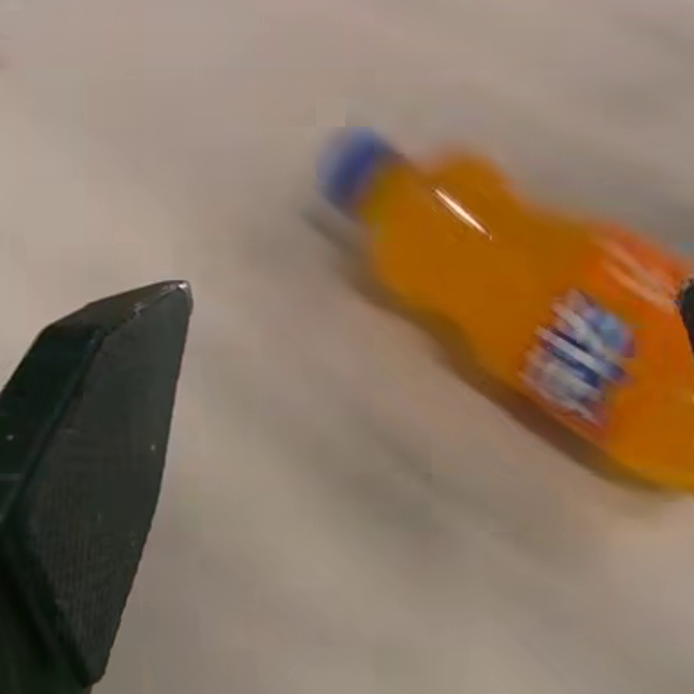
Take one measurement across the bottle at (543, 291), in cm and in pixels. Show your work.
Physical size ~ 5.4 cm
Opposite edges: (488, 376), (591, 221)
Apparent size = sqrt((591 - 488)**2 + (376 - 221)**2) = 186 px
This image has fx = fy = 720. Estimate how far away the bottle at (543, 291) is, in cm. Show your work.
Distance = focal length * physical size / apparent size = 720 * 5.4 / 186 = 20.9 cm
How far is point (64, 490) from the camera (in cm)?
6.3
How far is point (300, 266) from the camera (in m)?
0.23
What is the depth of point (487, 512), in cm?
18.9
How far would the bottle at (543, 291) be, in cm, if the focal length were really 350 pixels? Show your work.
Distance = focal length * physical size / apparent size = 350 * 5.4 / 186 = 10.2 cm
